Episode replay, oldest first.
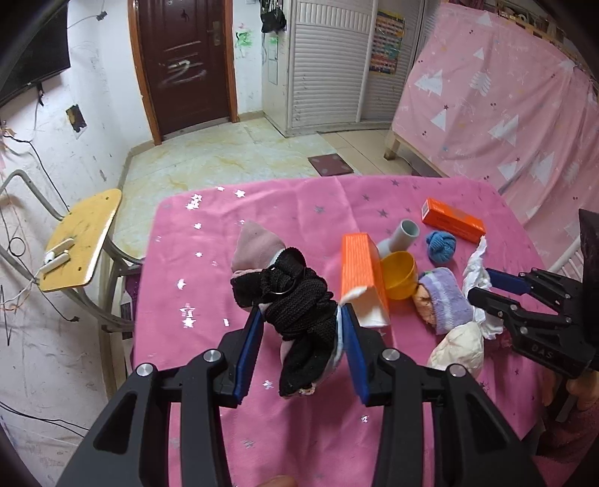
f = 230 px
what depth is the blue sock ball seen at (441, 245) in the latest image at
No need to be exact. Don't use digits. twenty centimetres
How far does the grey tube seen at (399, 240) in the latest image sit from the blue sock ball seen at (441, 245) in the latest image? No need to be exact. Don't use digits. six centimetres
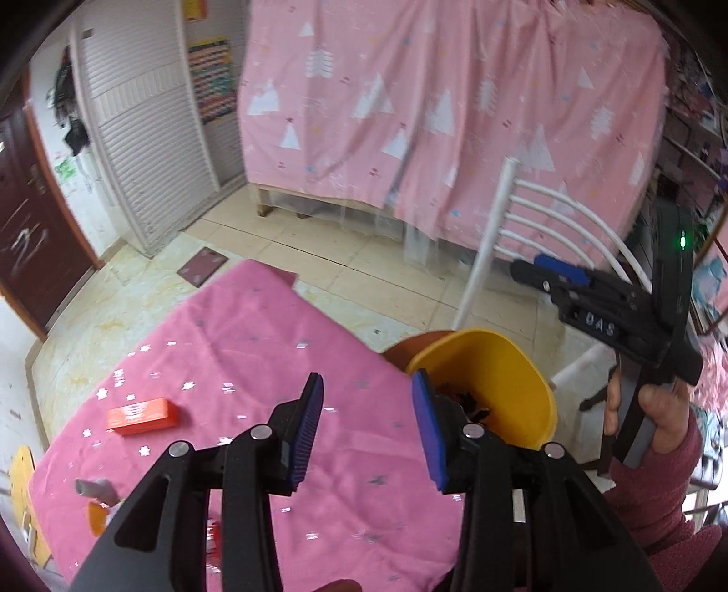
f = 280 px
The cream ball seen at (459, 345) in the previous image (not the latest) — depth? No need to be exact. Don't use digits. thirteen centimetres
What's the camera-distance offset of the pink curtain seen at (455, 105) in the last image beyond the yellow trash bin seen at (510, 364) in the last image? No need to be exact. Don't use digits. forty-four centimetres
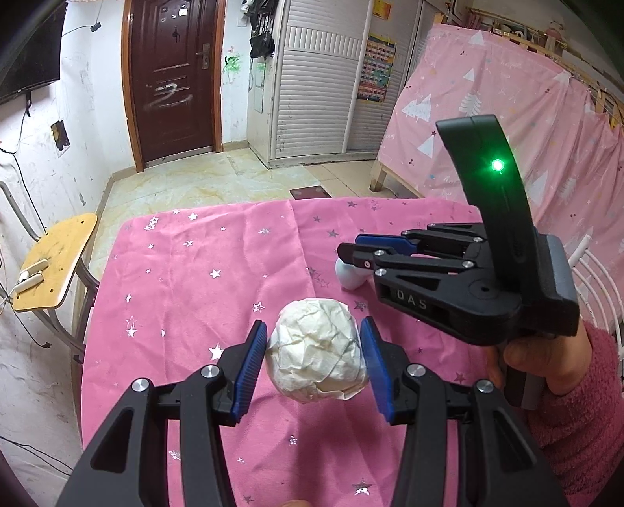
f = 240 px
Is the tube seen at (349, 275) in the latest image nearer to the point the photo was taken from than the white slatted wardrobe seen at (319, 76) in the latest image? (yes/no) yes
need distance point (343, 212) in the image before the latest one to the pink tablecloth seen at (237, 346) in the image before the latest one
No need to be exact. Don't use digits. one hundred twenty-three centimetres
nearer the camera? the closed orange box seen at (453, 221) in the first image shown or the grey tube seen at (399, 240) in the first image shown the grey tube
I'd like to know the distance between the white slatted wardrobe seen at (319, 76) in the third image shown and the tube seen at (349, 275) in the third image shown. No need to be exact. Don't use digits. one hundred ninety-four centimetres
